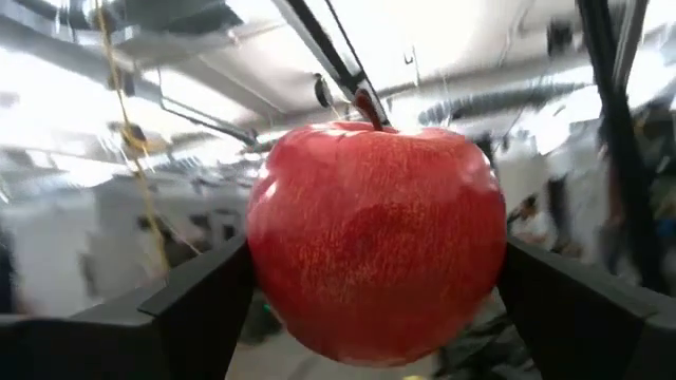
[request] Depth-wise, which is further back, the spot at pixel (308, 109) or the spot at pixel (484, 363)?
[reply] the spot at pixel (308, 109)
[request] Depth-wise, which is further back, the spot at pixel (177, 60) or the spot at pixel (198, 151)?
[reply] the spot at pixel (198, 151)
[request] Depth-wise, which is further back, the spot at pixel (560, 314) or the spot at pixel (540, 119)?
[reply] the spot at pixel (540, 119)
